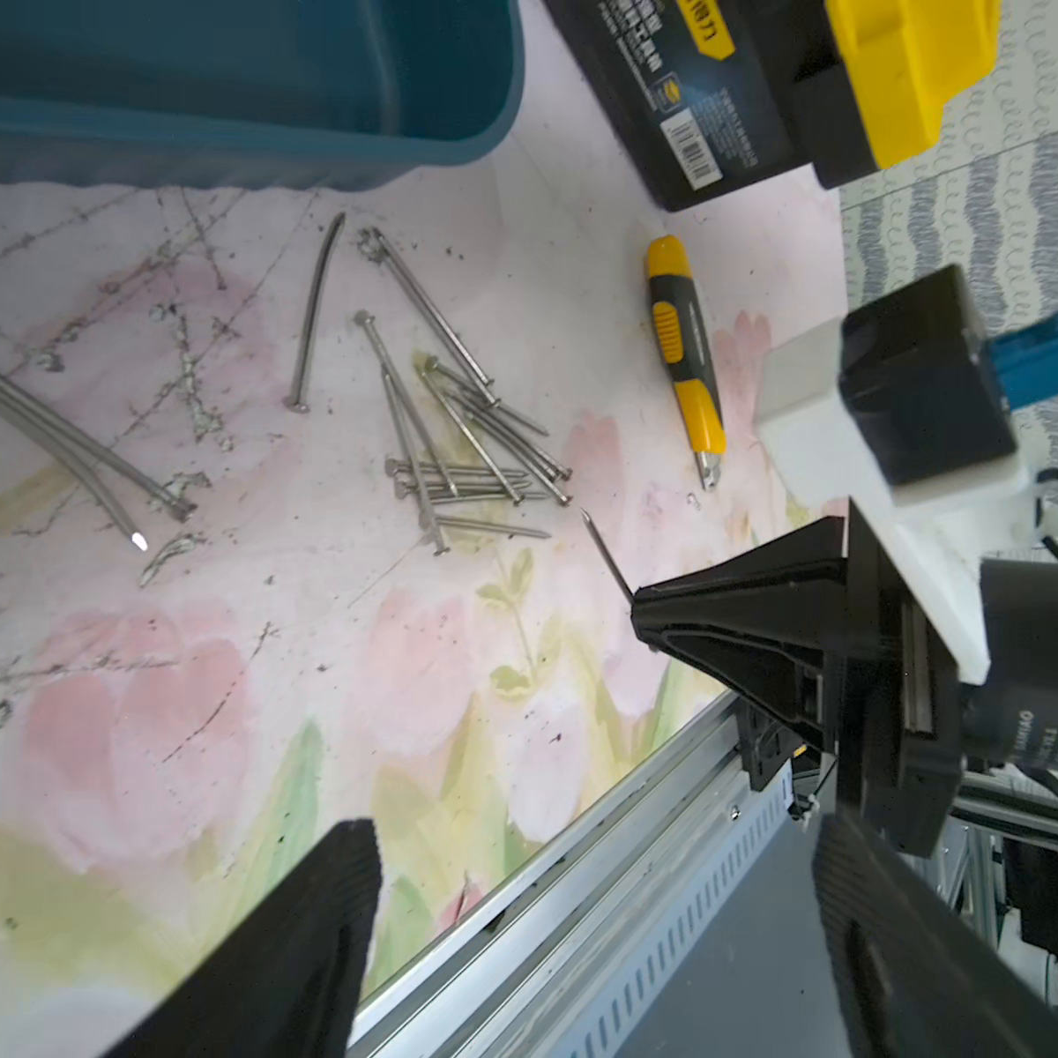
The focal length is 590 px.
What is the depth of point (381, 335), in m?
0.237
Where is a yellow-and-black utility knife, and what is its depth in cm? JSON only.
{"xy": [681, 336], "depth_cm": 36.7}
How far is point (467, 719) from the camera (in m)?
0.265
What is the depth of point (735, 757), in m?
0.442
